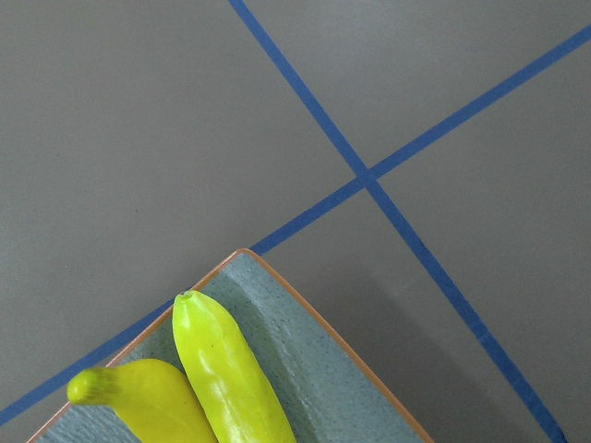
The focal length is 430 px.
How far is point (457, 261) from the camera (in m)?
0.31
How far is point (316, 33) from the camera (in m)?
0.36
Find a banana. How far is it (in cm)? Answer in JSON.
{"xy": [146, 391], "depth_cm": 21.7}
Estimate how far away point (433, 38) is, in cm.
34.9
